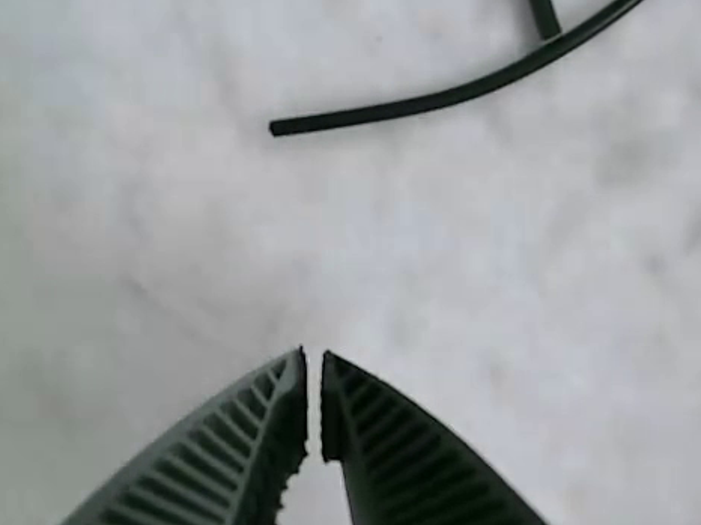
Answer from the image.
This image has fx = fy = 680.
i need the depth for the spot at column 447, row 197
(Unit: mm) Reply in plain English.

The z-distance from the camera to the spot at column 447, row 197 is 115 mm.

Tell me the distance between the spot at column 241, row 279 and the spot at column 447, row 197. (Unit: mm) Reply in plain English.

The straight-line distance between the spot at column 241, row 279 and the spot at column 447, row 197 is 38 mm.

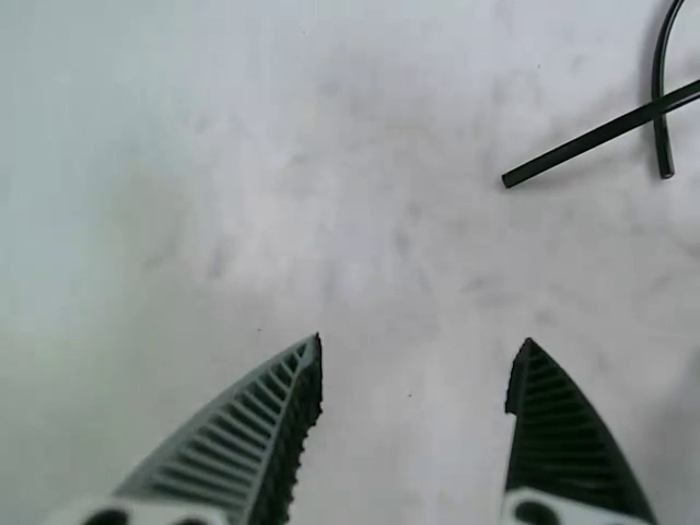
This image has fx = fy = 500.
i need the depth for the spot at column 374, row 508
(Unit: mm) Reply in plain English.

The z-distance from the camera to the spot at column 374, row 508 is 141 mm.

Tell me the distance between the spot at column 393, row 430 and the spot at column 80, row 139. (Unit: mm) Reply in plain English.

The straight-line distance between the spot at column 393, row 430 and the spot at column 80, row 139 is 144 mm.

